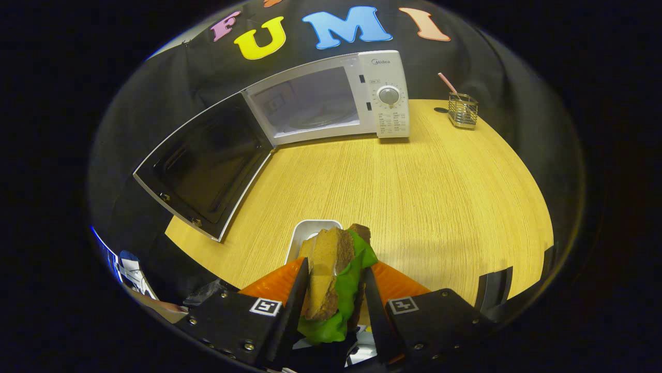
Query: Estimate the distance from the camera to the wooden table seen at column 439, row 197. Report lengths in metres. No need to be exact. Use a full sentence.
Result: The wooden table seen at column 439, row 197 sits 0.25 m from the camera.
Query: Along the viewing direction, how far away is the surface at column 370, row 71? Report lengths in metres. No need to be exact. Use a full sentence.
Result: The surface at column 370, row 71 is at a depth of 0.23 m.
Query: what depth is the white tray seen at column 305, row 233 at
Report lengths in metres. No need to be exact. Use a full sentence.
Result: From the lens, the white tray seen at column 305, row 233 is about 0.24 m away.
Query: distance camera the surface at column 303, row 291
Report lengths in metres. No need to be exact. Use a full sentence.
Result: The camera sees the surface at column 303, row 291 at a depth of 0.10 m.
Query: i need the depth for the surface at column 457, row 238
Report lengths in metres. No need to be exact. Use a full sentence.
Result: In this image, the depth of the surface at column 457, row 238 is roughly 0.19 m.
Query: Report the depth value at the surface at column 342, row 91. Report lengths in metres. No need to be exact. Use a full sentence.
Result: The camera is separated from the surface at column 342, row 91 by 0.33 m.
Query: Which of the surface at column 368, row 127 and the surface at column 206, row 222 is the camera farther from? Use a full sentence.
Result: Out of the surface at column 368, row 127 and the surface at column 206, row 222, the one further from the camera is the surface at column 368, row 127.
